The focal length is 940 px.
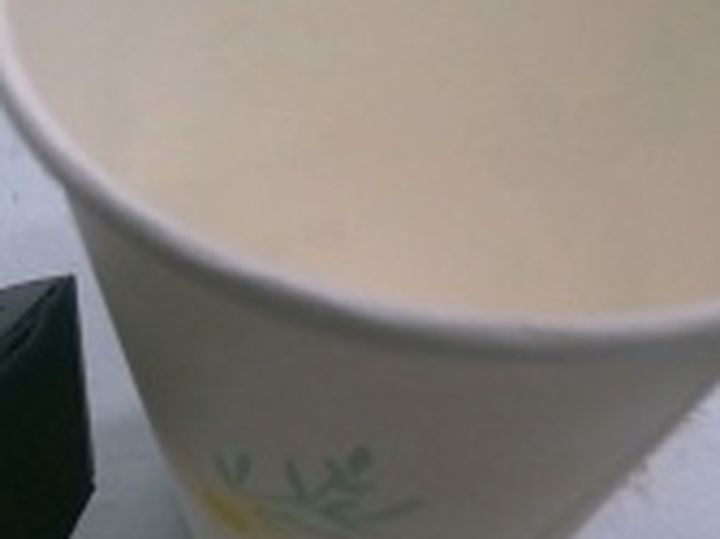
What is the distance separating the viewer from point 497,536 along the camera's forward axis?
8.6 cm

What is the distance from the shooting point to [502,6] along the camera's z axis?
0.108m

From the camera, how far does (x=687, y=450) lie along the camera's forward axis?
0.464ft

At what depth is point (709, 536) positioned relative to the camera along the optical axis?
132mm

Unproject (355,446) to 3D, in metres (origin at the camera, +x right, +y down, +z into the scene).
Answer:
(0.000, 0.013, 0.070)

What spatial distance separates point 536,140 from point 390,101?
0.054 feet

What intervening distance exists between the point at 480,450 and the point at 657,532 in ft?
0.246

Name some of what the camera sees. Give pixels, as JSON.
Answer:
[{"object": "paper cup", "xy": [450, 213]}]

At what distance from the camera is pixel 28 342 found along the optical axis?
8.5 cm

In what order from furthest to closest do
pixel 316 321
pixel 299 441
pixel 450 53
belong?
1. pixel 450 53
2. pixel 299 441
3. pixel 316 321

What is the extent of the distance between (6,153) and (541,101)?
11.2cm

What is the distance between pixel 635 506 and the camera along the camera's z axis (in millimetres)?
134

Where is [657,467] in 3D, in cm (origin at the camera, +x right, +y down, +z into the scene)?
(4.4, 3.0, 13.9)

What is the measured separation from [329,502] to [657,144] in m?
0.046

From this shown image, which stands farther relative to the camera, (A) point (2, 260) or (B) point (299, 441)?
(A) point (2, 260)

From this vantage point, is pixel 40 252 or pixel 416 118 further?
pixel 40 252

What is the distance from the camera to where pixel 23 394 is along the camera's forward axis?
0.274 feet

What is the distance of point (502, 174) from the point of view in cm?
10.3
